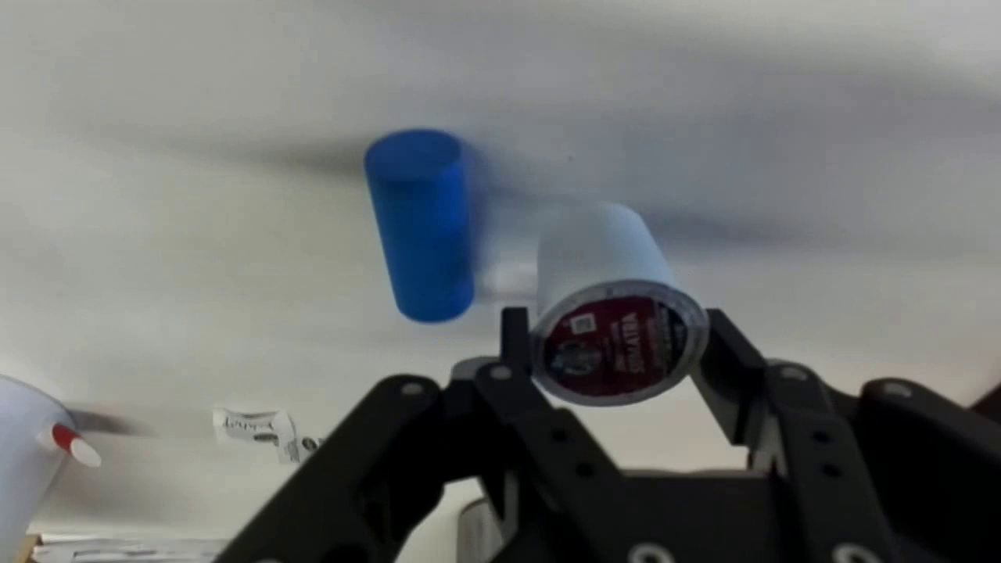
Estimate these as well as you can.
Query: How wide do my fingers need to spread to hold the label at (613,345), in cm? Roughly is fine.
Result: 4
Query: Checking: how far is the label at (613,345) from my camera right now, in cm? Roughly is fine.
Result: 15
